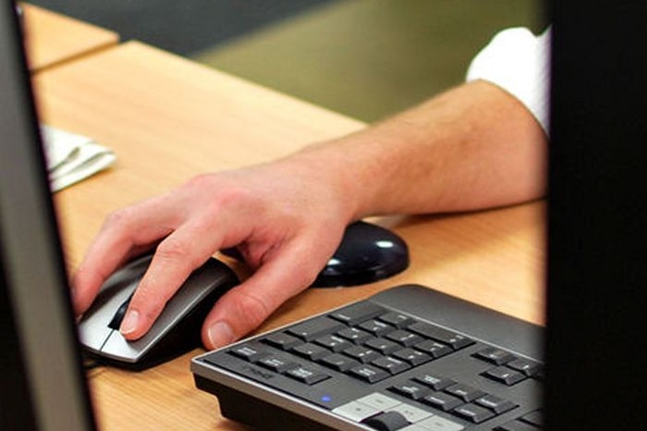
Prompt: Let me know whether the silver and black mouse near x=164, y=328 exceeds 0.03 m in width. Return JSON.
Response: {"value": true}

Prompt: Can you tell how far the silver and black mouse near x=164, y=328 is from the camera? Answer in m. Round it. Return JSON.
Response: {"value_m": 1.2}

